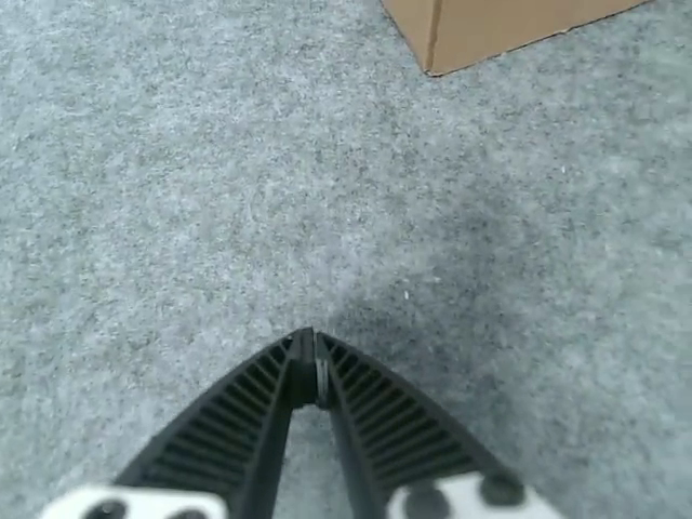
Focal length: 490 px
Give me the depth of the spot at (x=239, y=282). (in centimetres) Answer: 18.1cm
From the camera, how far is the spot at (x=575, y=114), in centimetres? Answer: 20.4cm
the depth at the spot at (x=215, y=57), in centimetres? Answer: 22.5cm
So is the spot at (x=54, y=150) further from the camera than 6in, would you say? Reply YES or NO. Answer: YES
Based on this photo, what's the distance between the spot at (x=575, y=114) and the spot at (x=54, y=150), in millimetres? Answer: 219mm
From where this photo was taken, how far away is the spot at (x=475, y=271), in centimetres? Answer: 17.8cm
